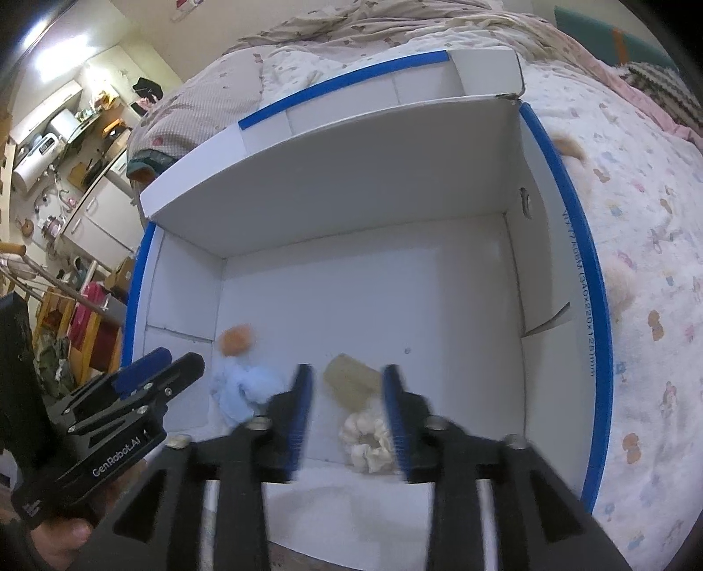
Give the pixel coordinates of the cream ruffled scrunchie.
(367, 439)
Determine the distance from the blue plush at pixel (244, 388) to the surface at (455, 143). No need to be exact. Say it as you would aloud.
Twenty-four centimetres
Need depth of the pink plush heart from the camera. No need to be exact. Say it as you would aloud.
No pink plush heart in this image
